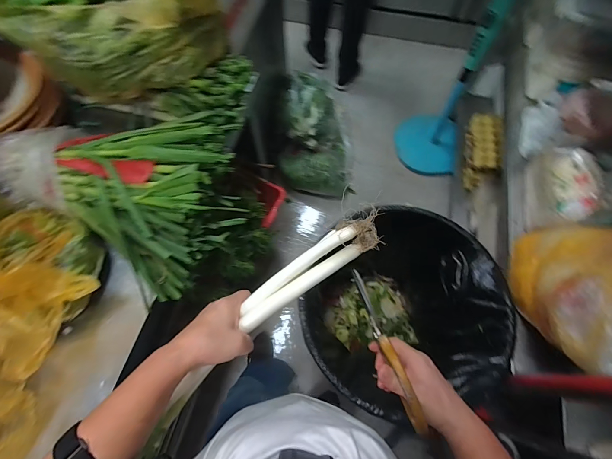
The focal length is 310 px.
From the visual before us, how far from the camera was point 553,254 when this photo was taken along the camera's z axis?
2.339 ft

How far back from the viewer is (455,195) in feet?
5.006

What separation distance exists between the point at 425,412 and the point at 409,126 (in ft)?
5.823

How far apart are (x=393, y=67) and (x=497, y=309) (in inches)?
66.19

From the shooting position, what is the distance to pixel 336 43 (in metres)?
1.913

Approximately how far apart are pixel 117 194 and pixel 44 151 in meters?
0.182

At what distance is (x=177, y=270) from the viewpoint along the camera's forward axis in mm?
615

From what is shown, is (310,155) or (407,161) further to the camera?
(407,161)

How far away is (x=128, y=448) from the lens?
310 millimetres

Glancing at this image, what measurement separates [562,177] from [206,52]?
1.041m

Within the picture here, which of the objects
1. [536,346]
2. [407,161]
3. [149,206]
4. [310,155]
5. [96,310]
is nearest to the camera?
[149,206]

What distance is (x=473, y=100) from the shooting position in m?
1.792

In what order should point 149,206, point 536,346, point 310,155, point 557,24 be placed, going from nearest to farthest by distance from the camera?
point 149,206
point 536,346
point 557,24
point 310,155

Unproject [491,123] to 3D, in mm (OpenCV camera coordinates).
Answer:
(857, -490, 1412)

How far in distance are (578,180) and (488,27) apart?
0.830 metres

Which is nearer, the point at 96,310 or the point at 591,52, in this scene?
the point at 96,310

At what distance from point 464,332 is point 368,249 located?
0.497m

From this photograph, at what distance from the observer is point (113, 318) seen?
64.6cm

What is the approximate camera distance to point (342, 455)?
1.097ft

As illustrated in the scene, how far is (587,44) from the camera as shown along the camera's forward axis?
1033 millimetres

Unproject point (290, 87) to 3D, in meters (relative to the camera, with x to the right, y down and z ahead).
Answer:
(-0.076, -0.703, 1.510)

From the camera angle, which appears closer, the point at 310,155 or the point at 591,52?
the point at 591,52

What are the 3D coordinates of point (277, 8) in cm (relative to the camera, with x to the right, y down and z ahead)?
(-12.7, -98.6, 136.8)
